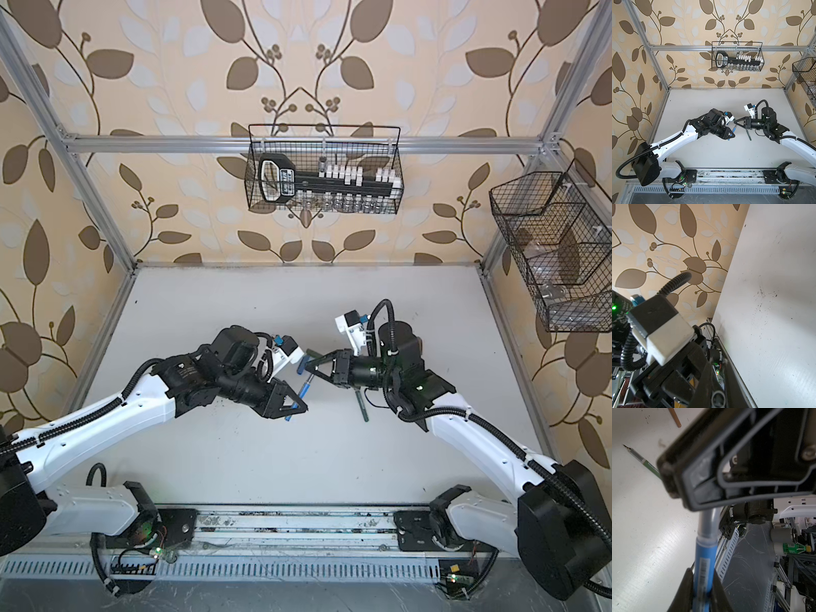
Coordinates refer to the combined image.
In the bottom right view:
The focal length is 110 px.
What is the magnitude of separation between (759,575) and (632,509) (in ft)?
1.929

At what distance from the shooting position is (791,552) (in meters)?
0.715

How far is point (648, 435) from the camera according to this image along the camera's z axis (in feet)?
0.821

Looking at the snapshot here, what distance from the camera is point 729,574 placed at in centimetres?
40.2

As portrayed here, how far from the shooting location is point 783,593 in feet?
2.340

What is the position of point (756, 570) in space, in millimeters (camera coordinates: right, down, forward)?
(193, 258, 550)

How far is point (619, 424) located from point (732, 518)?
1.291 feet

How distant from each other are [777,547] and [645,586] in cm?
73.4

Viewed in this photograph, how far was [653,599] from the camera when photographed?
0.729 feet

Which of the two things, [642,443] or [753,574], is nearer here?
[642,443]

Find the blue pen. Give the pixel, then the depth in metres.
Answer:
(705,549), 0.061 metres

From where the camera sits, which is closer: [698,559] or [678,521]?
[698,559]

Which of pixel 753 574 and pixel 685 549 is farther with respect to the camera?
pixel 753 574

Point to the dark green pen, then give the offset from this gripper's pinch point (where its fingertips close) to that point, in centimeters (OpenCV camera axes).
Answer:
(644, 460), offset (-14.1, -15.1, 13.8)

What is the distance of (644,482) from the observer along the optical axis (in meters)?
0.233

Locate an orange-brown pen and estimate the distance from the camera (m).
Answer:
(675, 416), 0.306 m

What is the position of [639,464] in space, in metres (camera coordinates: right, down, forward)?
(-0.163, -0.093, 0.229)

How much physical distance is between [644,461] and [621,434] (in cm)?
6.0

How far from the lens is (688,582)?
2.91 inches

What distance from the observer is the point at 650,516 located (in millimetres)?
236
